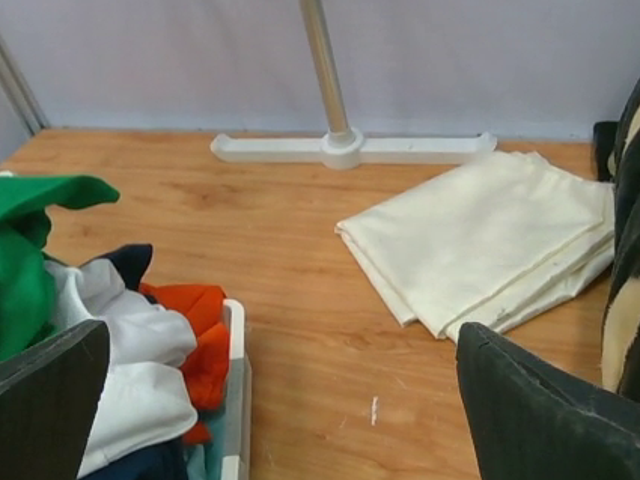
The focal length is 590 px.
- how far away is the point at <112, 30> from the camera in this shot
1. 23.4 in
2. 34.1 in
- 2
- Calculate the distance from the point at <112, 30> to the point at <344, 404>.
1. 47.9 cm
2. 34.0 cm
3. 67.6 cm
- 3
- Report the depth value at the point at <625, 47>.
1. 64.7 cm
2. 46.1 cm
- 1
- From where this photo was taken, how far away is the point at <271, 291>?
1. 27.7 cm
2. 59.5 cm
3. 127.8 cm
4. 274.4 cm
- 2
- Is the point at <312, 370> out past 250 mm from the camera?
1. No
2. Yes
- 2
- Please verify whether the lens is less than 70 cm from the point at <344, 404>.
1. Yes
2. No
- 1
